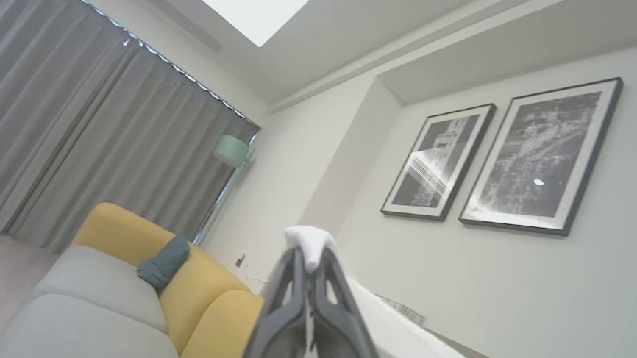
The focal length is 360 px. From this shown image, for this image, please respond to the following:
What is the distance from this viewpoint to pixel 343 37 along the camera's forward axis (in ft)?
8.456

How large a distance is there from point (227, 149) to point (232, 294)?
195.3 centimetres

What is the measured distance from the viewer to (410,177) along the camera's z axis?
189.5 cm

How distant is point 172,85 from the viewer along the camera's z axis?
11.809ft

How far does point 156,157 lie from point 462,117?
2.813 meters

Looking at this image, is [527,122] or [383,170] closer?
[527,122]

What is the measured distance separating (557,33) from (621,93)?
1.196ft

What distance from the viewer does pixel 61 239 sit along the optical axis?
9.960 feet

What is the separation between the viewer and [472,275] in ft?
4.252

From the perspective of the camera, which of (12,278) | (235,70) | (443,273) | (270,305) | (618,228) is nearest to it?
(270,305)

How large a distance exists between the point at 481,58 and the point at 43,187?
3431 mm

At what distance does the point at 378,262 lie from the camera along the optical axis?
173.5 centimetres

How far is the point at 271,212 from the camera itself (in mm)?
2463

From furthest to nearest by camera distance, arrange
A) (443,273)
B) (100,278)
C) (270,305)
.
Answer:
(100,278)
(443,273)
(270,305)

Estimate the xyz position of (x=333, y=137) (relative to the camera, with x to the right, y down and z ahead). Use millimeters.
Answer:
(93, -253, 2319)

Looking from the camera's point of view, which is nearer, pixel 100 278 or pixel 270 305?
pixel 270 305

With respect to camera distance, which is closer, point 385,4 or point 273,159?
point 385,4

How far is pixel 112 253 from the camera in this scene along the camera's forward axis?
244.3 centimetres

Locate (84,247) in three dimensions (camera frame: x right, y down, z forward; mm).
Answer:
(-1520, 439, 2232)

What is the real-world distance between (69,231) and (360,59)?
2860 mm

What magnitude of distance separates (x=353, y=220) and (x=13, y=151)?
9.501 ft

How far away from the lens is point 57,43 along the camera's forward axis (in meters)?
3.119

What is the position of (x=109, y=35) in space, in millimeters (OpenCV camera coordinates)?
(-1891, -1295, 3330)
